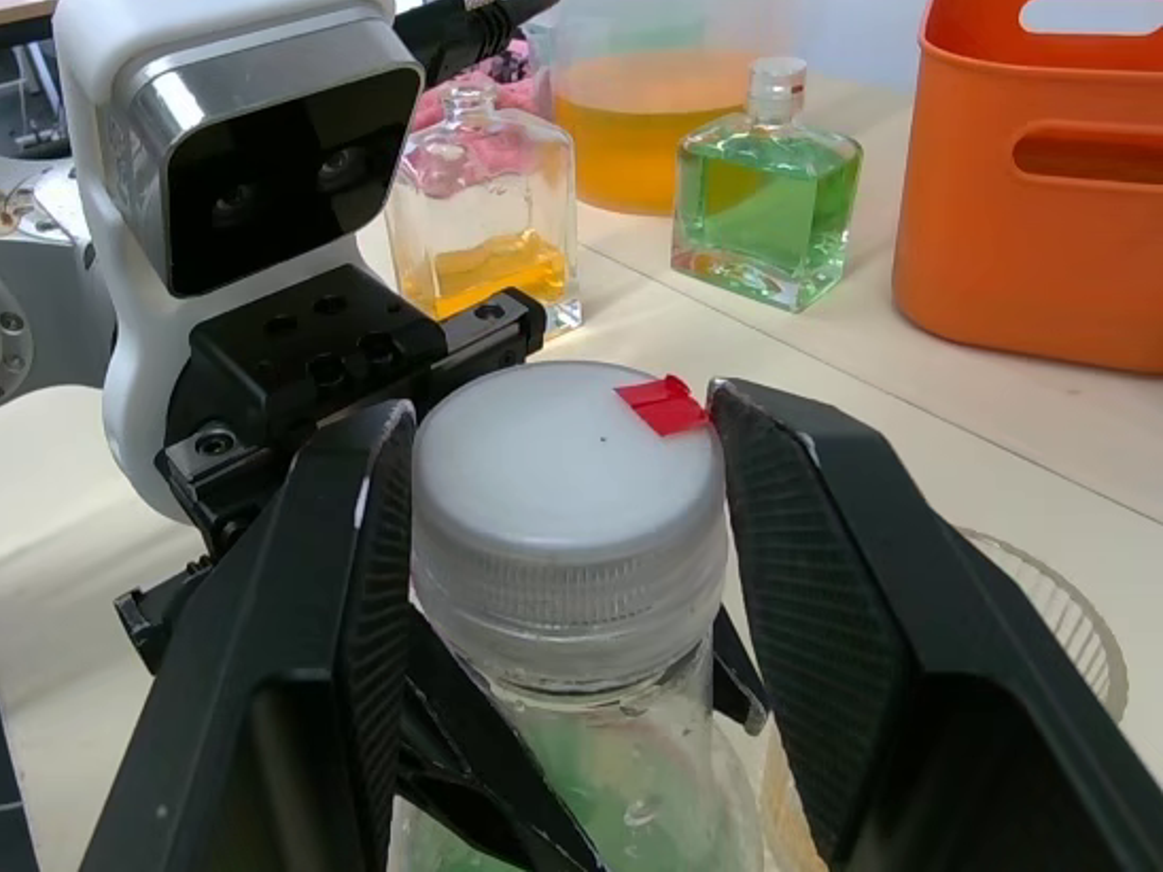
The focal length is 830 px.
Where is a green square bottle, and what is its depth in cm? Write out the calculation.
Location: (769, 204)
Edges: (746, 296), (786, 57)
Size in the image = sqrt((786 - 746)**2 + (296 - 57)**2) = 242 px
Real size ~ 12.9 cm
Depth = focal length * real size / size in the image = 830 * 12.9 / 242 = 44.2 cm
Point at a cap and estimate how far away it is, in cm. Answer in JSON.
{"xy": [567, 469], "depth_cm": 9.5}
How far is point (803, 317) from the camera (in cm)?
45.4
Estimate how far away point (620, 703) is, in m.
0.105
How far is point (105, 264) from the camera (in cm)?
14.4
